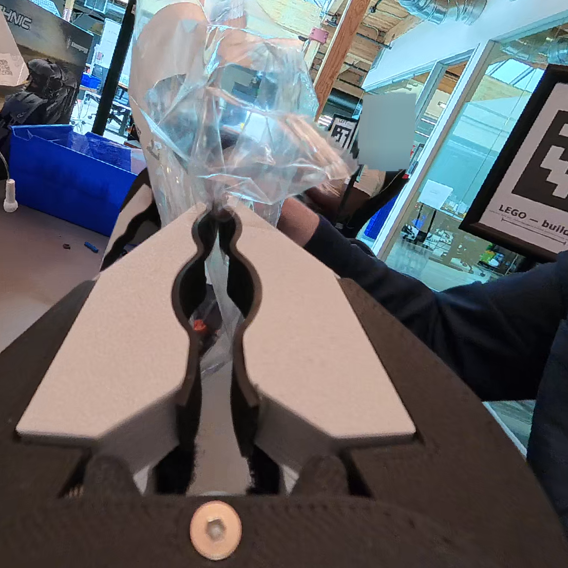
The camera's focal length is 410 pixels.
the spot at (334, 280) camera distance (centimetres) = 10
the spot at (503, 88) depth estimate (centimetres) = 373
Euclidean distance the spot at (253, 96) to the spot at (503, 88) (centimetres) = 436
